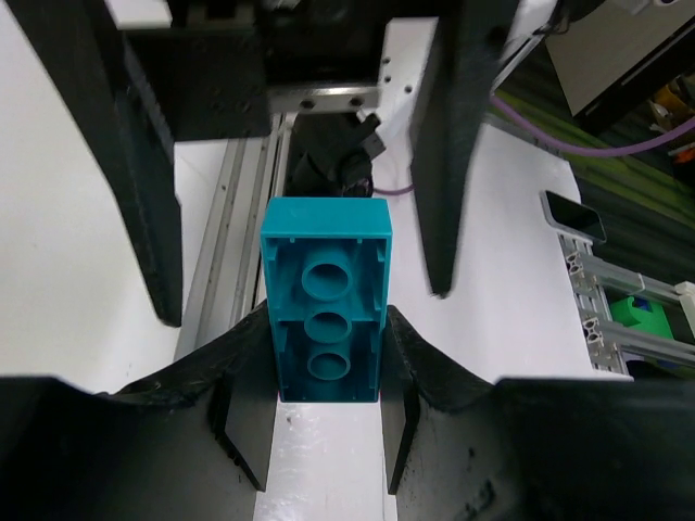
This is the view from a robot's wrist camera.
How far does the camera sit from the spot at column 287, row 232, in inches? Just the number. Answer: 4.0
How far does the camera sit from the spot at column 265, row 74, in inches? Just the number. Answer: 6.3
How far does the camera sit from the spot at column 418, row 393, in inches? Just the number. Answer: 2.9
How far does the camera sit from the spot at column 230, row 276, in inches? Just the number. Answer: 17.7
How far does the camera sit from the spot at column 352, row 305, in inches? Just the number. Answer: 4.7
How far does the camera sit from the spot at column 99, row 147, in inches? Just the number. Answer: 4.5
